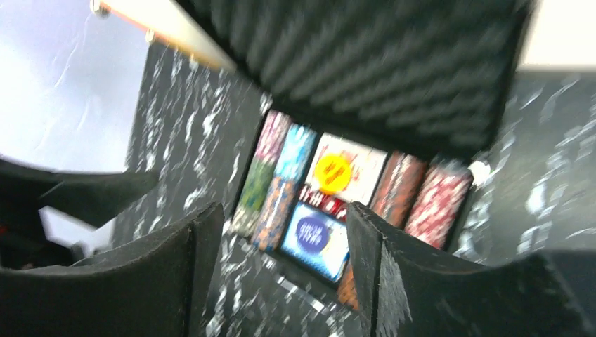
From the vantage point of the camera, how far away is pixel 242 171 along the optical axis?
1.666 feet

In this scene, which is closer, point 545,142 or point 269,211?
point 545,142

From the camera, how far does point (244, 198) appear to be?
43.7 cm

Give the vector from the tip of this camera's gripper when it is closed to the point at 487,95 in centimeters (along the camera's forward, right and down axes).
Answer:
(6.8, 14.4, -7.3)

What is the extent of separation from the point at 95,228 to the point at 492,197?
0.40 meters

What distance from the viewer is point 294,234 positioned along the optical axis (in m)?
0.41

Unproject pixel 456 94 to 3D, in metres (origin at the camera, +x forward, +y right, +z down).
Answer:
(0.236, 0.123, -0.060)

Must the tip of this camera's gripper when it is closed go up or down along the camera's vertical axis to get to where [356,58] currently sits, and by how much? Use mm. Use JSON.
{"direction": "up", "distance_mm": 114}

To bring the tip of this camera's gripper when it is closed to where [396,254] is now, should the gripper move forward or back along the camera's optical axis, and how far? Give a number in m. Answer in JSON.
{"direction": "back", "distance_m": 0.069}

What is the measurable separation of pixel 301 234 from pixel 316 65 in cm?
20.6

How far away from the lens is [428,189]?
0.31 metres

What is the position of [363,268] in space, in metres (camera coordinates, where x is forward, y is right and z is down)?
(0.112, 0.024, 0.036)

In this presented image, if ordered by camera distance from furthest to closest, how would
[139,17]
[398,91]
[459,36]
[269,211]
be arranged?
[269,211], [139,17], [398,91], [459,36]

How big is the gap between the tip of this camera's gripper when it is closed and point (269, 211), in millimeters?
268

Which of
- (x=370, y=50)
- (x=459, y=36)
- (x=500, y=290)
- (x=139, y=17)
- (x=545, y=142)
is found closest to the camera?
(x=500, y=290)

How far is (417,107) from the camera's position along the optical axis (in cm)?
28.6

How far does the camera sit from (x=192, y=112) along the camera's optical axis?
23.23 inches

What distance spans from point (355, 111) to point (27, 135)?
24.94 inches

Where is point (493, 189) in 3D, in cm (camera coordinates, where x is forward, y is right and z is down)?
(31.7, 20.4, 1.8)

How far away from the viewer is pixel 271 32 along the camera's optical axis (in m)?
0.29

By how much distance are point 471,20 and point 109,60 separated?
0.74 m

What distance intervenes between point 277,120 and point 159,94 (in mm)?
370

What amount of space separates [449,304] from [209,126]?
0.55 metres

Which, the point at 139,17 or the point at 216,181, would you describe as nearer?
the point at 139,17

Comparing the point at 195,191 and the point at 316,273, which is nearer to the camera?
the point at 316,273

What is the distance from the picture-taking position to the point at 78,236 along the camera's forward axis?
69.8 centimetres

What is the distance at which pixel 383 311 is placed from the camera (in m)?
0.09
